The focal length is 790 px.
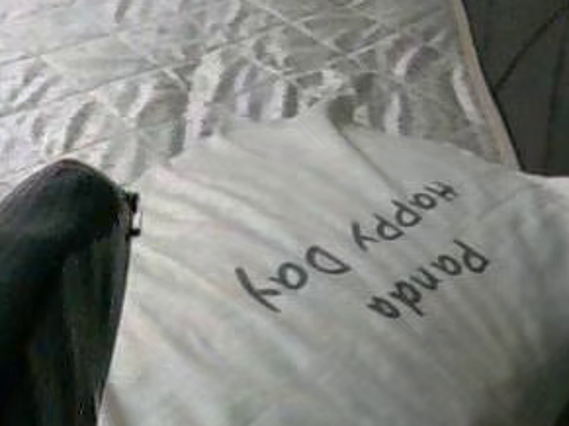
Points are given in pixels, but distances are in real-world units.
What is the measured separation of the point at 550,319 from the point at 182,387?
0.678ft

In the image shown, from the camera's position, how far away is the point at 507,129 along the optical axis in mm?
784

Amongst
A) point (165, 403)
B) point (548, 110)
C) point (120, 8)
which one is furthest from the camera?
point (120, 8)

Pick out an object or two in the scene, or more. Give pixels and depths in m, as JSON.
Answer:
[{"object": "pillow", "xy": [335, 358], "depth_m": 0.364}]

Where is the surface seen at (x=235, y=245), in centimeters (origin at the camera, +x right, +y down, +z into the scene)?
(-2.5, 1.6, 40.8)

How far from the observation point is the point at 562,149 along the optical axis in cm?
62.3

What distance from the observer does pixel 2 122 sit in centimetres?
78.4

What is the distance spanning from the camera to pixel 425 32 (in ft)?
3.151

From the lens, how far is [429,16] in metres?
0.992

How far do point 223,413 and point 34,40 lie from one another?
0.692 metres

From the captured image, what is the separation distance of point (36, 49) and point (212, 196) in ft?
1.755

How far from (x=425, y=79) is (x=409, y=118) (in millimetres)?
81

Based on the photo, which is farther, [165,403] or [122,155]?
[122,155]

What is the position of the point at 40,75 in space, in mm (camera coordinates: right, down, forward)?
(-261, -148, 855)

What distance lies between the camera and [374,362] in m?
0.368

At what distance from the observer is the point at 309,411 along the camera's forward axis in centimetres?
34.2

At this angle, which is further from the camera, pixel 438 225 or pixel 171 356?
pixel 438 225

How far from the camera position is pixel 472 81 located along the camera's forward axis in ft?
2.853
